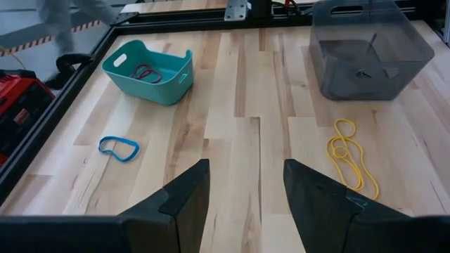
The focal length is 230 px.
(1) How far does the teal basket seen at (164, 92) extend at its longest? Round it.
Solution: 17 centimeters
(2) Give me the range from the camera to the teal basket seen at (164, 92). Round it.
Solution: 37 centimeters
